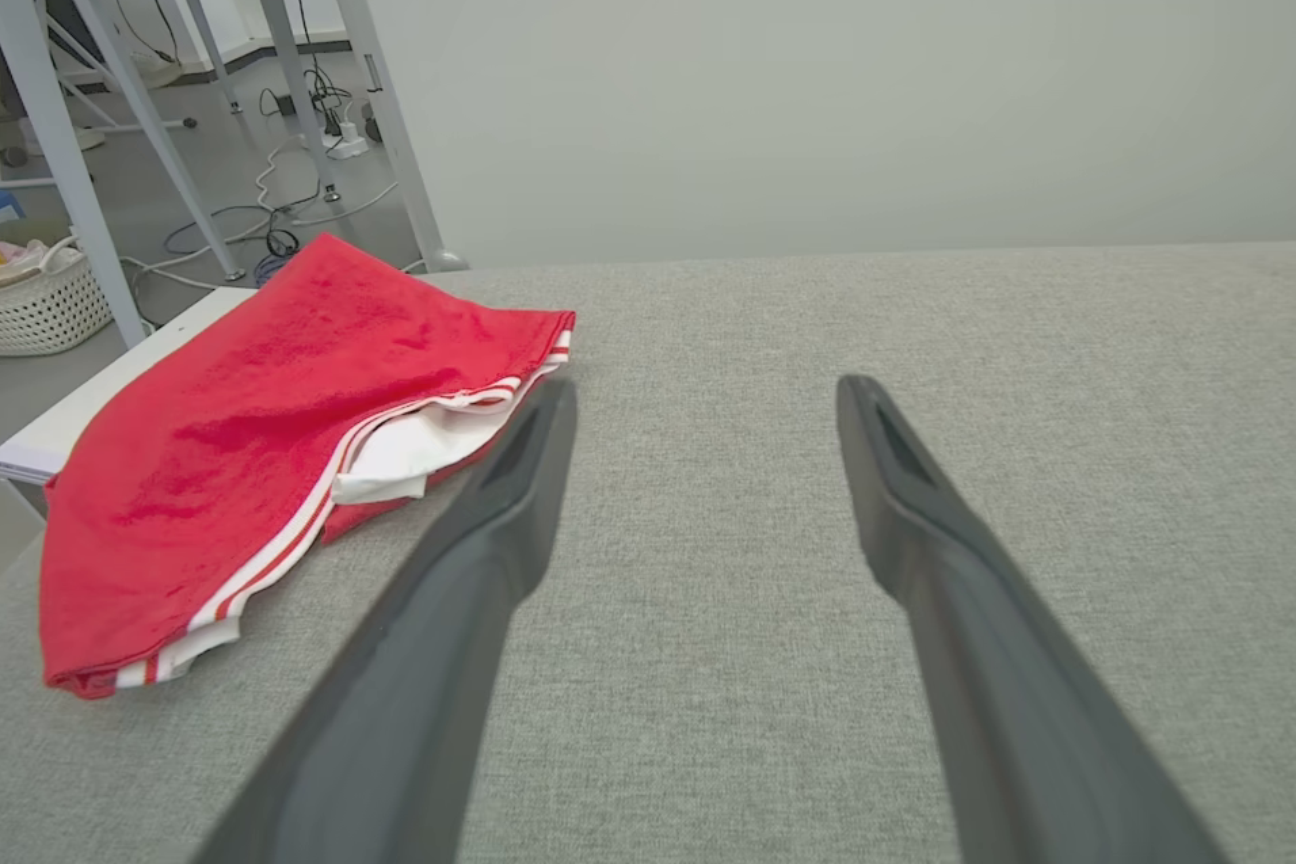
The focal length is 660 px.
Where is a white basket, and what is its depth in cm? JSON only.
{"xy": [37, 312], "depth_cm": 102.9}
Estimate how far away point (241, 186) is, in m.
1.659
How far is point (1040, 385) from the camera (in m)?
0.315
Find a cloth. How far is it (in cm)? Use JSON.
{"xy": [187, 493], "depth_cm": 26.4}
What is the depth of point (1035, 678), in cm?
6.1
